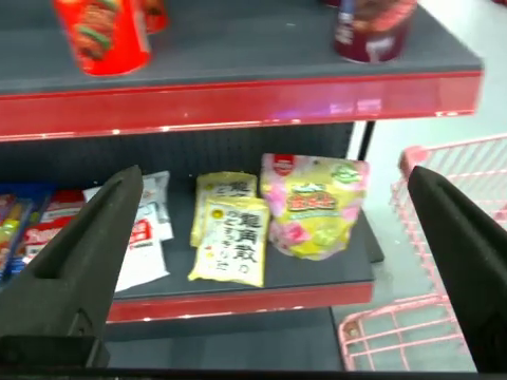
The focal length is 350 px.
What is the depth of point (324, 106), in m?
0.316
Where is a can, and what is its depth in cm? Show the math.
Location: (373, 20)
Edge pixels: (336, 31), (408, 31)
Apparent size = 408 − 336 = 72 px
Actual size ≈ 6.1 cm
Distance = focal length × actual size / apparent size = 350 × 6.1 / 72 = 29.7 cm
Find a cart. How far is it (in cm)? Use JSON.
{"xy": [397, 342], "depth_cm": 101.8}
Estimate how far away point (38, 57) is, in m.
0.349
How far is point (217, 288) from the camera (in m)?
0.622
